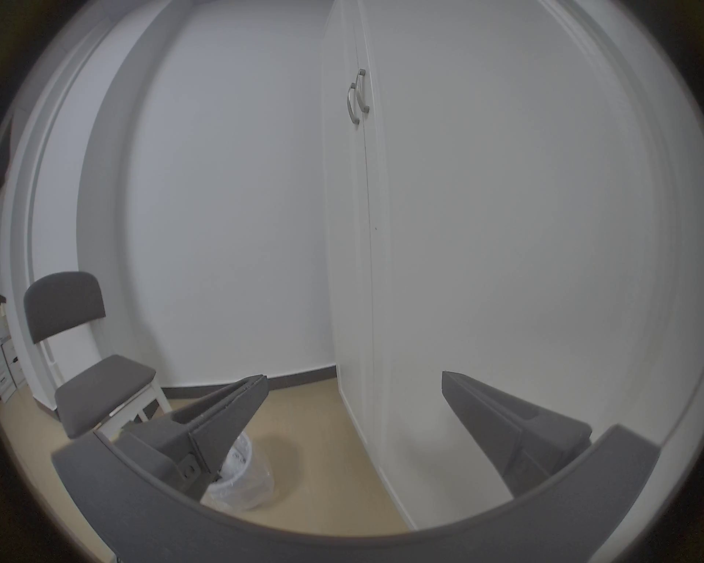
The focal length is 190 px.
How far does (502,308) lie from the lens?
12.7cm

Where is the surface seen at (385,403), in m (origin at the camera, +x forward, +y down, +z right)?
(0.349, 0.250, 0.070)

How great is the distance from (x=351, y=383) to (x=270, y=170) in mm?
939

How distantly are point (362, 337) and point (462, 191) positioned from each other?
364 mm

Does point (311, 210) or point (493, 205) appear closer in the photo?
point (493, 205)

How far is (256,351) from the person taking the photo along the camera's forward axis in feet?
2.870

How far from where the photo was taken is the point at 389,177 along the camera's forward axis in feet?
0.839

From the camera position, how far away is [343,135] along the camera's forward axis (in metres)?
0.403

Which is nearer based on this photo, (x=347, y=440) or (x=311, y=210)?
(x=347, y=440)

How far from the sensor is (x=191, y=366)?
2.502 ft

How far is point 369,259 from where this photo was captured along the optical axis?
35.6 centimetres

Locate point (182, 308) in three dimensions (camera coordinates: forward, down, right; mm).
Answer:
(713, 121, -814)

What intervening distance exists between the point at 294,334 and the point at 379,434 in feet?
2.153

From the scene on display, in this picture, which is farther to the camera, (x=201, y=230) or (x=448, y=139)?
(x=201, y=230)

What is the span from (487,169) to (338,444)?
91.1 centimetres

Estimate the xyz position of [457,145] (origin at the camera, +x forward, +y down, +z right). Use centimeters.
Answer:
(14.0, -12.9, 9.9)

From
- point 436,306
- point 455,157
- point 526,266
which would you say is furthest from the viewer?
point 436,306

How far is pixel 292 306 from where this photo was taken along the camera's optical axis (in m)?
0.901

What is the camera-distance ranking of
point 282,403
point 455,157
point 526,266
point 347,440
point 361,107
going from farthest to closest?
point 282,403
point 347,440
point 361,107
point 455,157
point 526,266

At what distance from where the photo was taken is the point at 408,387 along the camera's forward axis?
269 millimetres

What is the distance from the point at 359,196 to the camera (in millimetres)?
363

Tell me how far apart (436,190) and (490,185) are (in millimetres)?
65

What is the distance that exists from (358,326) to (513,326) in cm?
35.8
